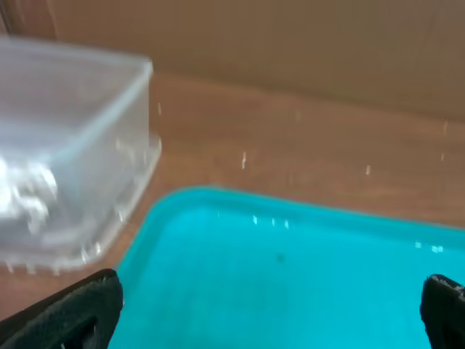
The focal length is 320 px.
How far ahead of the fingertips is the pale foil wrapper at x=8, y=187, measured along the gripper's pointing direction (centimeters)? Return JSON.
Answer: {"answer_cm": 13.2}
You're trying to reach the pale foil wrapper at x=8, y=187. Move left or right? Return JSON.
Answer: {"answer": "left"}
